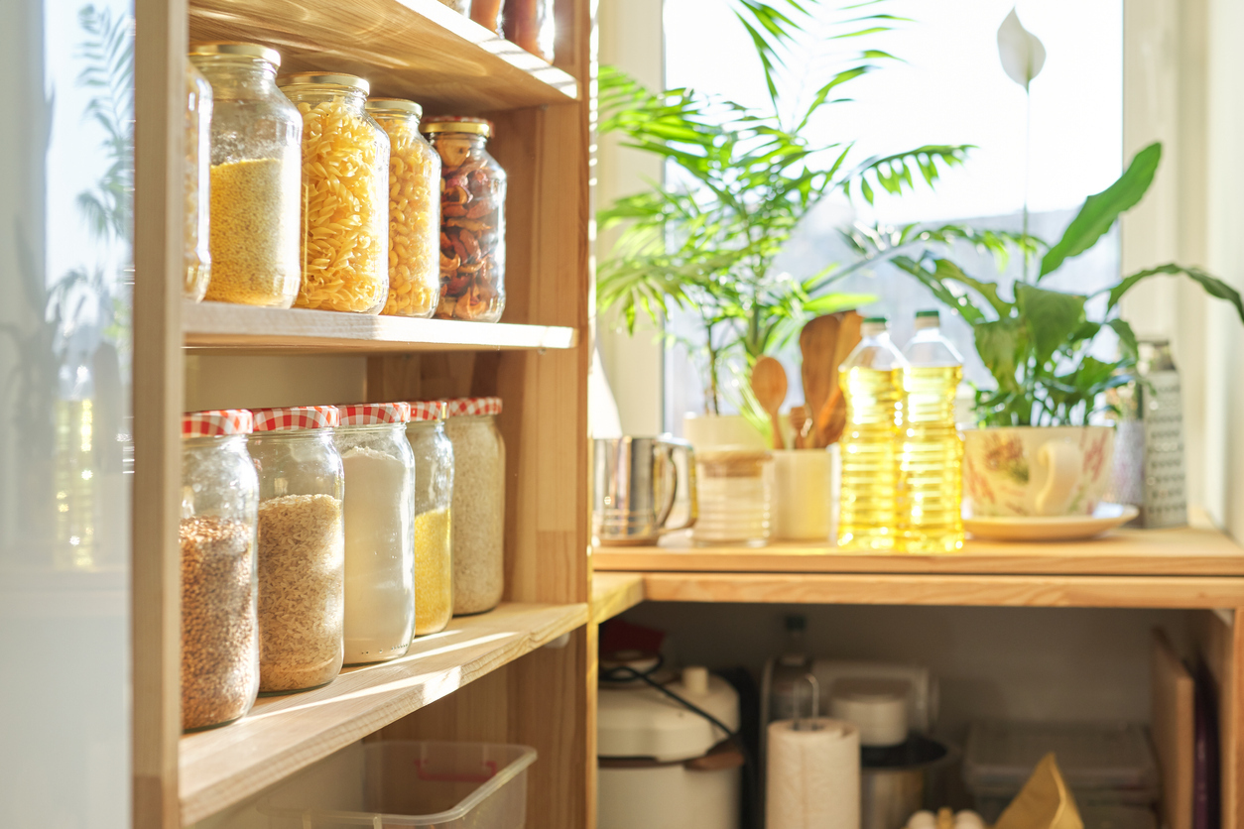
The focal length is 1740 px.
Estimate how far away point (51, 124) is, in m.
1.005
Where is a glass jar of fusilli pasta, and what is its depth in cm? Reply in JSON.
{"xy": [341, 194], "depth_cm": 129.9}
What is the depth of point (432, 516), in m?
1.499
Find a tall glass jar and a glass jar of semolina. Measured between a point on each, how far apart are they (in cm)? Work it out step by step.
Tall glass jar: pixel (216, 568), depth ~ 118.1 cm
Glass jar of semolina: pixel (253, 176), depth ~ 119.9 cm
Difference in the image plane ~ 27.1 cm
Depth difference = 119.9 - 118.1 = 1.8 cm
Distance = sqrt(difference in the image plane**2 + depth difference**2) = sqrt(27.1**2 + 1.8**2) = 27.2 cm
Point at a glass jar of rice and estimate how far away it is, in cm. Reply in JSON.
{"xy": [300, 548], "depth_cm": 128.8}
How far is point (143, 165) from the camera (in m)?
1.062
